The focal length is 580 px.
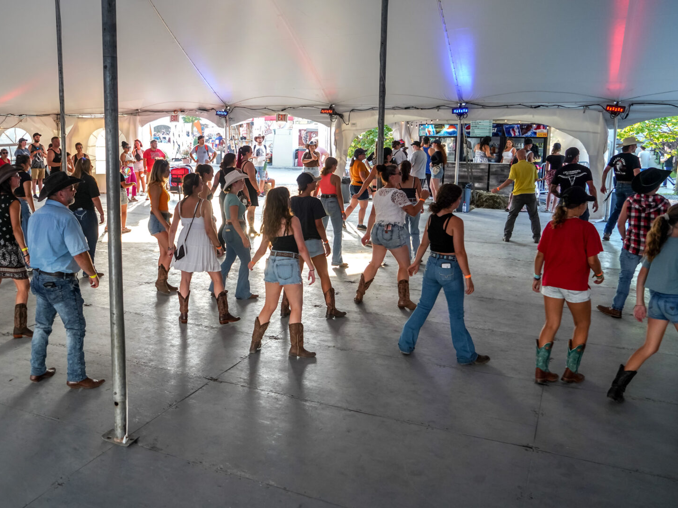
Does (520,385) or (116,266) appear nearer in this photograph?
(116,266)

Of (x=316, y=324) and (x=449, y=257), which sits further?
(x=316, y=324)

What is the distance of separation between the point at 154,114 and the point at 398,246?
13669 mm

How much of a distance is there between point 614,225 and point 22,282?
9.93 meters

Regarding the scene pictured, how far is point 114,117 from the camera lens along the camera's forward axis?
9.95 ft

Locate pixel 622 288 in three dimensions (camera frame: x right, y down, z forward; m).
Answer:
(2.91, 0.35, 6.04)

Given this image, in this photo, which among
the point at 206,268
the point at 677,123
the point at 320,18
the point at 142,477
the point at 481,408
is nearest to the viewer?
the point at 142,477

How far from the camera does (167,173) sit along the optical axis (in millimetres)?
6284

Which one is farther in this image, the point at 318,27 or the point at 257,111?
the point at 257,111

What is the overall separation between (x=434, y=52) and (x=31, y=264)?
9379mm

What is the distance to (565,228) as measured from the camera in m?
4.12

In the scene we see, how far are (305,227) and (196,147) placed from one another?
40.4 feet

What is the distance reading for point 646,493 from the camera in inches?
118

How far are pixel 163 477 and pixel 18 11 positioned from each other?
1099 centimetres

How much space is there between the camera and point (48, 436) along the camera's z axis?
3.40 m

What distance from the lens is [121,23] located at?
38.0 feet

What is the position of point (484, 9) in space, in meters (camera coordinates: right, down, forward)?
(2.42, -4.07, 9.70)

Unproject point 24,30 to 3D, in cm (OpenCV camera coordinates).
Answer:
(-637, -454, 1159)

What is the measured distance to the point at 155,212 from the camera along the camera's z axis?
640 cm

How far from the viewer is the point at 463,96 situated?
13402 mm

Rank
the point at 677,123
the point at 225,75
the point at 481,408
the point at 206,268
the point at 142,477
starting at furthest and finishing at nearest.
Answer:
the point at 677,123 → the point at 225,75 → the point at 206,268 → the point at 481,408 → the point at 142,477

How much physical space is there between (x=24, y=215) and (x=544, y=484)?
600cm

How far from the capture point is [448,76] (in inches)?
490
